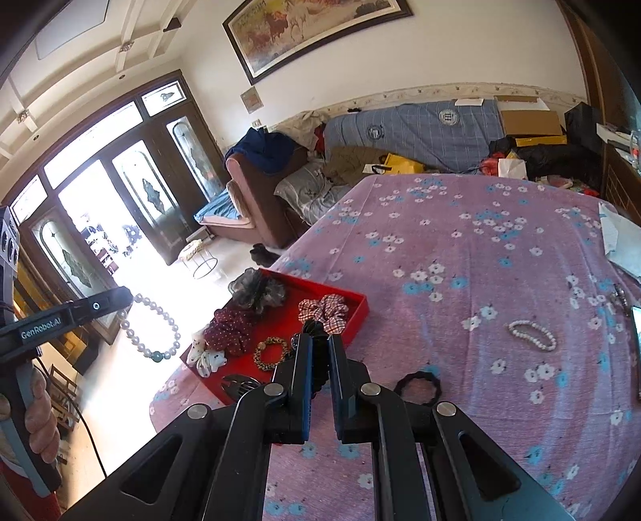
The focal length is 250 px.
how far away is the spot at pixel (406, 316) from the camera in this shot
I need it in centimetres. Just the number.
32.9
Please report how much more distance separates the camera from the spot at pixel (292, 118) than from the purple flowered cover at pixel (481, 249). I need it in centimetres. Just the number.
145.1
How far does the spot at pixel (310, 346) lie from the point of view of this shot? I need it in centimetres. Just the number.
10.8
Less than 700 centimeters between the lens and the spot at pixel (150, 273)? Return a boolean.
true
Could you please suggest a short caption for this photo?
Robot grippers sorting hair accessories and jewellery
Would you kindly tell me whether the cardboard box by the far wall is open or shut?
Open
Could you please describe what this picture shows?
In a wide-angle view of a living room, black gripper jaws reach toward a red tray of hair accessories on a surface with a flowered cover, while another gripper at the left holds up a beaded strand, with a cluttered sofa and glass-panelled wooden doors behind.
